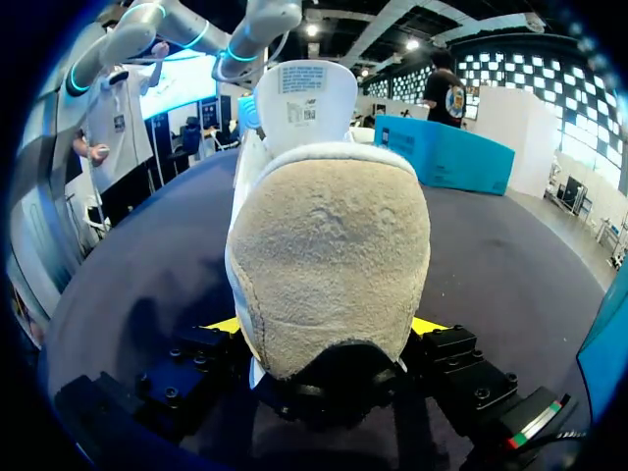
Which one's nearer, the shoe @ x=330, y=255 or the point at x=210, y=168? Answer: Looking at the shoe @ x=330, y=255 and the point at x=210, y=168, what sits nearer the lens is the shoe @ x=330, y=255.
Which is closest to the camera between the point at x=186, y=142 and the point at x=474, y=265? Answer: In the comparison between the point at x=186, y=142 and the point at x=474, y=265, the closer to the camera is the point at x=474, y=265.
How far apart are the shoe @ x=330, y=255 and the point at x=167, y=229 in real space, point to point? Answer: Between the shoe @ x=330, y=255 and the point at x=167, y=229, the distance is 29.6cm.
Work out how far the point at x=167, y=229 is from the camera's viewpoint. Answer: From where the picture was taken, the point at x=167, y=229 is about 23.5cm away.
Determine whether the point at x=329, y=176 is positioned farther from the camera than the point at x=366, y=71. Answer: No
